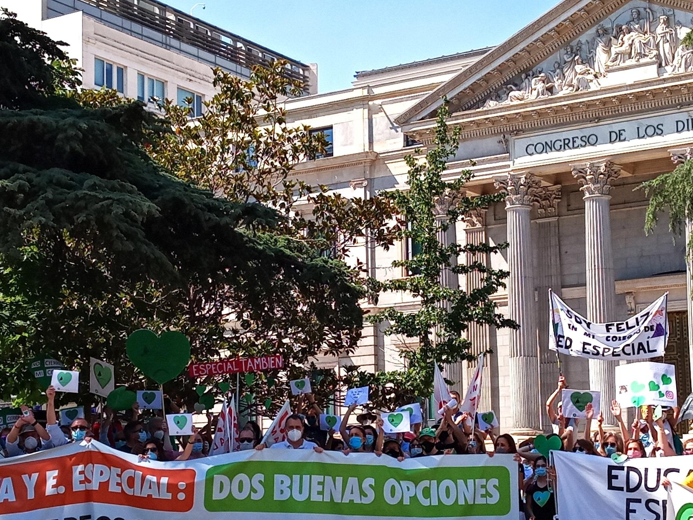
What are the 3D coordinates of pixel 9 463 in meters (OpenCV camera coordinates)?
(-3.73, 2.27, 14.25)

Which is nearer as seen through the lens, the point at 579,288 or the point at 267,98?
the point at 267,98

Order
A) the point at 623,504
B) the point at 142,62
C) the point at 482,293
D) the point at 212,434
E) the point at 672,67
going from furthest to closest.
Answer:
the point at 142,62 → the point at 672,67 → the point at 482,293 → the point at 212,434 → the point at 623,504

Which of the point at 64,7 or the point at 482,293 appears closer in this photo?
the point at 482,293

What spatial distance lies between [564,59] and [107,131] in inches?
1111

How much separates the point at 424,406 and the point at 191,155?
8422mm

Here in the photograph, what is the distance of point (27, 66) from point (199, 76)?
177 ft

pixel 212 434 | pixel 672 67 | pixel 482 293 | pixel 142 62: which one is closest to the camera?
pixel 212 434

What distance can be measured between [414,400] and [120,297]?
6466mm

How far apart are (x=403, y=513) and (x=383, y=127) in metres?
37.2

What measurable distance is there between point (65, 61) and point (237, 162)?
4.26m

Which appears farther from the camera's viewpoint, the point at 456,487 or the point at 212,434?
the point at 212,434

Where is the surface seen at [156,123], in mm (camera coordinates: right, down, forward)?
(-2779, -2007, 18884)

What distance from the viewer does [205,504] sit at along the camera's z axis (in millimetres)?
13940

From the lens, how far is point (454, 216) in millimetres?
27218

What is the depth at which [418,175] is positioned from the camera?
27944mm

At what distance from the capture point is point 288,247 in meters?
19.2

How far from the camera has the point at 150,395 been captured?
58.4ft

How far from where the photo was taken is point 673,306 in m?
43.4

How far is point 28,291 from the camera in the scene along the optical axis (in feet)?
79.0

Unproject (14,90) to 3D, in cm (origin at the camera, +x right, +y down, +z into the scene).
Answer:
(-486, -249, 1902)

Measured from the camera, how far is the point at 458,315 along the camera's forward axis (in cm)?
2723

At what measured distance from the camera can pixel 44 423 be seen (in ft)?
73.5
